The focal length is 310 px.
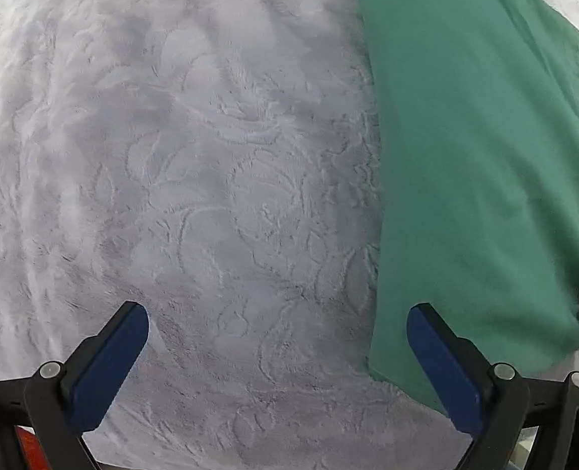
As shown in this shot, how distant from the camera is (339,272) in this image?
0.154 meters

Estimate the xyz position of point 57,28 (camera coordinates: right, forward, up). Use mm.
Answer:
(-208, 172, 183)

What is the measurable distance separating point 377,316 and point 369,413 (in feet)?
0.209

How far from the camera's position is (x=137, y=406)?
0.489 feet

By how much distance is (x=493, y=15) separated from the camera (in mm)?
119

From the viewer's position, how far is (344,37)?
0.163 meters

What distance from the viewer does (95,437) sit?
14.7 cm

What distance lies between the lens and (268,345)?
0.152 metres

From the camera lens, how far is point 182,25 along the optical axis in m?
0.164

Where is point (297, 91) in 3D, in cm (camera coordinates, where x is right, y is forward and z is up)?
(0.5, 16.0, 7.9)

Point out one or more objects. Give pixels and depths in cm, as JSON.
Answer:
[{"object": "green garment", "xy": [483, 133], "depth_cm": 11.5}, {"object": "lilac plush blanket", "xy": [171, 153], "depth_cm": 15.7}]

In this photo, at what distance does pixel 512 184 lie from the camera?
117mm

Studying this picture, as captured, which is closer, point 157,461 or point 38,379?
point 38,379

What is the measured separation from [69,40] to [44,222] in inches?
6.07

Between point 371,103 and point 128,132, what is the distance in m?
0.143

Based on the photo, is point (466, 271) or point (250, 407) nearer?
point (466, 271)

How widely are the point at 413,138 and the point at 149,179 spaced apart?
135 mm

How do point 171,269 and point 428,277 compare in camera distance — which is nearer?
point 428,277
